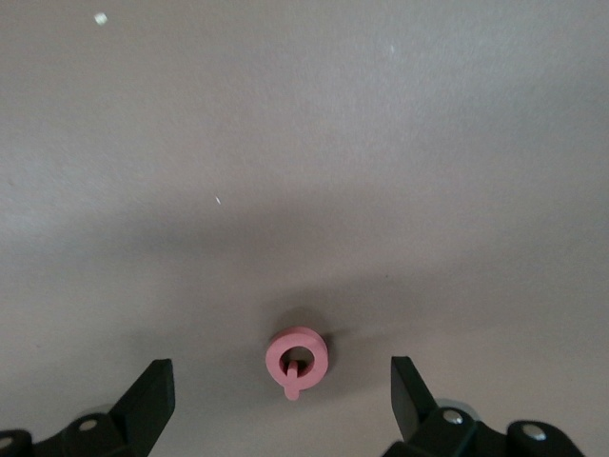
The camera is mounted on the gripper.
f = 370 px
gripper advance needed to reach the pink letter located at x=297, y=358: 3.5 centimeters.
